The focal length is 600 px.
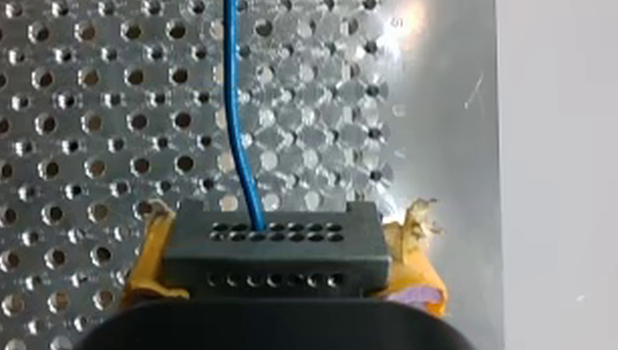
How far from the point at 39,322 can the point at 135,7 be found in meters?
0.150

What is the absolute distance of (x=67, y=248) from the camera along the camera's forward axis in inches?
10.52

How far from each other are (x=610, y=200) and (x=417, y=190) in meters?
0.099

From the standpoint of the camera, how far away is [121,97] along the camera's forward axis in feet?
0.892

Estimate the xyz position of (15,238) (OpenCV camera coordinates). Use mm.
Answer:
(-132, 28, 264)

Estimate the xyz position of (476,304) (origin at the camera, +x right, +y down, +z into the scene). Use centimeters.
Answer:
(8.2, 6.4, 29.9)

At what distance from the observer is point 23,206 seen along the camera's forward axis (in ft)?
0.867

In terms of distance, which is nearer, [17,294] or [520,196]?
[17,294]

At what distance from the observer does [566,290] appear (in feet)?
1.009

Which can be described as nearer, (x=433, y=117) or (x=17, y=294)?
(x=17, y=294)

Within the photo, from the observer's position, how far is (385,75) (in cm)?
29.2

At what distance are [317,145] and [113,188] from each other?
96 mm

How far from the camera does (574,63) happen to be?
0.308m

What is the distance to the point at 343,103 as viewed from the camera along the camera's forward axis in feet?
0.946

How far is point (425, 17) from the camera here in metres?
0.295

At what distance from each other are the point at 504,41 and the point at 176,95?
0.525ft
